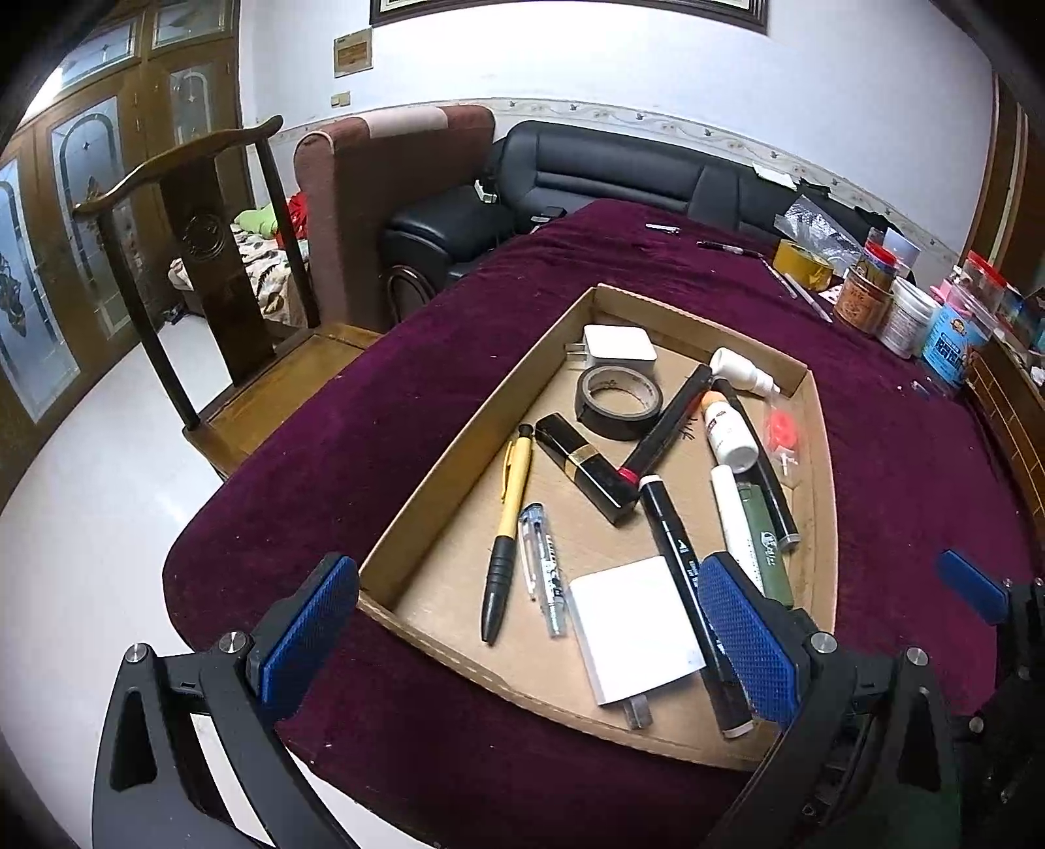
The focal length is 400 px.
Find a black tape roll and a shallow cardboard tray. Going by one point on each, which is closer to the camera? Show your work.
Black tape roll: pixel (614, 426), depth: about 23.7 cm
Shallow cardboard tray: pixel (422, 576), depth: about 18.0 cm
Depths: 18.0 < 23.7
Closer to the camera: shallow cardboard tray
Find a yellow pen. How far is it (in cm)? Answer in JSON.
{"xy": [516, 458], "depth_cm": 22.1}
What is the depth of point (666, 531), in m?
0.188
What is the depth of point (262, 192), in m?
2.040
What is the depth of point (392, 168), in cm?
104.6
